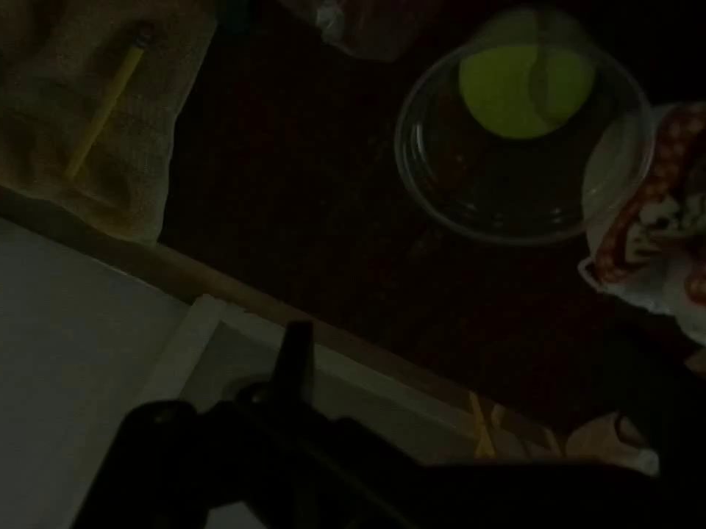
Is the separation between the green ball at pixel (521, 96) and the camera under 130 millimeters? No
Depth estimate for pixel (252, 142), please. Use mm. 387
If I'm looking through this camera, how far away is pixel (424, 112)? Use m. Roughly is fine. 0.33
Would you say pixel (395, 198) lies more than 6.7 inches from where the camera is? Yes
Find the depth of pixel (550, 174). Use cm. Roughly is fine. 34
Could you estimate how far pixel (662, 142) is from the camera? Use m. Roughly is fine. 0.26
